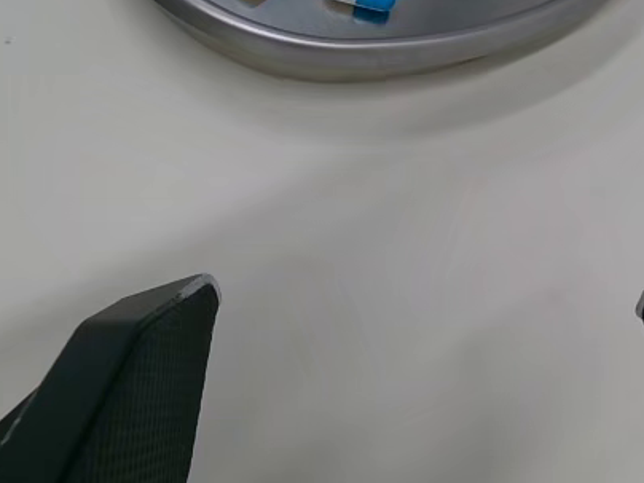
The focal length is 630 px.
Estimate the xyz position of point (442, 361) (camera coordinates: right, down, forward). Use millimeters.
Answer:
(28, 28, 142)

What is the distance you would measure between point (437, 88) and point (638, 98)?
0.198 ft

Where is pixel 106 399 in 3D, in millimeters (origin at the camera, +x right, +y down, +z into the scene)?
(-21, 16, 64)

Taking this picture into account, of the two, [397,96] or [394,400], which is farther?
[397,96]

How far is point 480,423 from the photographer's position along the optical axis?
0.433ft

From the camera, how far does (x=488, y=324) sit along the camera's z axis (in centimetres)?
14.5

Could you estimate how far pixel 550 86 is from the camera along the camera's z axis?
17.3 cm

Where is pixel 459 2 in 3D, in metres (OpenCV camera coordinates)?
(0.040, -0.069, 0.178)

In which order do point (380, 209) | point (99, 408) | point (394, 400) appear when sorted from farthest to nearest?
point (380, 209) > point (394, 400) > point (99, 408)

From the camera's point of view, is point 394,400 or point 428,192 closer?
point 394,400

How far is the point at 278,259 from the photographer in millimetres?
151

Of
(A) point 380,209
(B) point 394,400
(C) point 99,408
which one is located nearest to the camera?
(C) point 99,408

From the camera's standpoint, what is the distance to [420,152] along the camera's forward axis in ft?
0.54

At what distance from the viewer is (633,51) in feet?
0.59

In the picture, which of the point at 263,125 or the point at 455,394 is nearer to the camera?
the point at 455,394

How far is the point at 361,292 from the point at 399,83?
0.06 metres

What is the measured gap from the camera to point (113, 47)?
0.17 m

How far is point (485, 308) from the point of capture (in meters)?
0.15

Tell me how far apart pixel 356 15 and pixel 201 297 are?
0.355ft

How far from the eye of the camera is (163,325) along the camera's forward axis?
8.0 cm

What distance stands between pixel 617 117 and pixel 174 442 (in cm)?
15.0

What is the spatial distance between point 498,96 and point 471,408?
0.285ft

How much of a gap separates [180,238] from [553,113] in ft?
0.35
